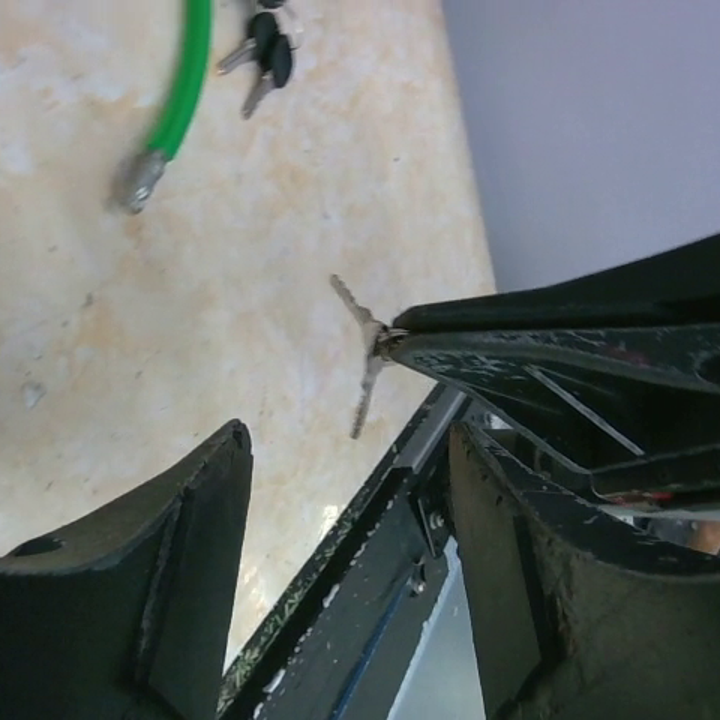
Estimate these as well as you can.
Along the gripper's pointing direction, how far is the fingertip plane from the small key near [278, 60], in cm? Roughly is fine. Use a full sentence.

In the gripper's forward direction, the gap from the tips to the small key near [278, 60] measures 27 cm.

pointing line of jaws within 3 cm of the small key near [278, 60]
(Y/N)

N

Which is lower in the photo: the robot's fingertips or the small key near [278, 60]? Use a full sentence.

In the photo, the robot's fingertips appear lower than the small key near [278, 60].

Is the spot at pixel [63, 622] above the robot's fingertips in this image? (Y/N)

N.

